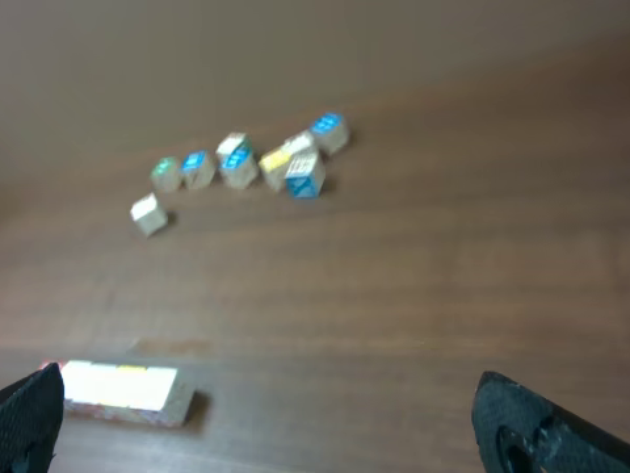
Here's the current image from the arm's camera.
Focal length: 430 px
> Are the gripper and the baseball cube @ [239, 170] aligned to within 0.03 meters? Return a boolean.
False
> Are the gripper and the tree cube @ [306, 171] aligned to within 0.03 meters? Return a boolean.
False
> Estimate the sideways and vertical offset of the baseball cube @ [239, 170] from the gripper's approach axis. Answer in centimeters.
Left 3.8 centimeters; down 6.9 centimeters.
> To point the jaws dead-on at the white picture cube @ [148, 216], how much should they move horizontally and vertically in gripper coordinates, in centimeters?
Left 14.6 centimeters; down 11.9 centimeters.
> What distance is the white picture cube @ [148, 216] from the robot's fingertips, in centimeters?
44.2 centimeters.
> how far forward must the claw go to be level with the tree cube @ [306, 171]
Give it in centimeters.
35.8 centimeters.
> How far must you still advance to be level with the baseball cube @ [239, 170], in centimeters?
42.1 centimeters.
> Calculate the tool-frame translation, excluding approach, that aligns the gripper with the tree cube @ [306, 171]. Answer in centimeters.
Right 3.6 centimeters; down 5.2 centimeters.
